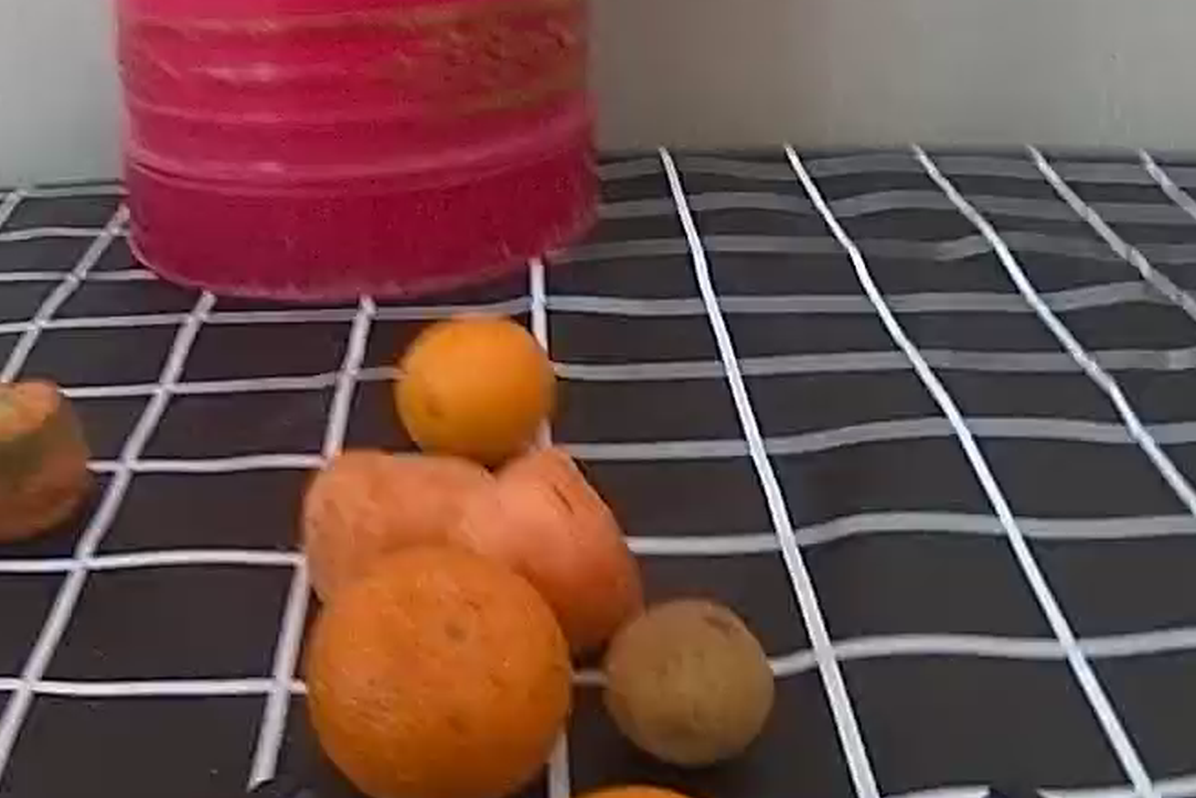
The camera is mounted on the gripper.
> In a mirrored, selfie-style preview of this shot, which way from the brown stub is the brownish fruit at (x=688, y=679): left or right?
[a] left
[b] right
a
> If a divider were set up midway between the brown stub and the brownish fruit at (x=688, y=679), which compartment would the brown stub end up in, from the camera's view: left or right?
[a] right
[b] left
b
